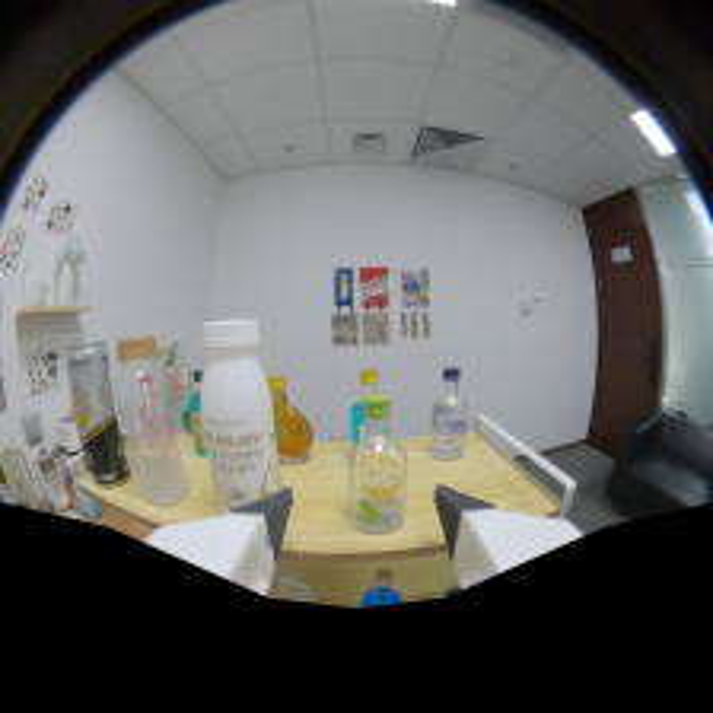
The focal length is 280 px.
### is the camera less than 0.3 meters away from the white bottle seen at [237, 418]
Yes

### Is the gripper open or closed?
The gripper is open.

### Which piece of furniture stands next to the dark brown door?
A black armchair

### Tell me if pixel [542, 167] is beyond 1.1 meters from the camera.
Yes

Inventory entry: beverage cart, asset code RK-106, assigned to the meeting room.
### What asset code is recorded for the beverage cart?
The recorded asset code is RK-106.

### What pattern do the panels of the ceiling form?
A grid of tiles

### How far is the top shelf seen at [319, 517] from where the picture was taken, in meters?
Approx. 0.19 meters

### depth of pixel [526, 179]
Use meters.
Approx. 1.74 meters

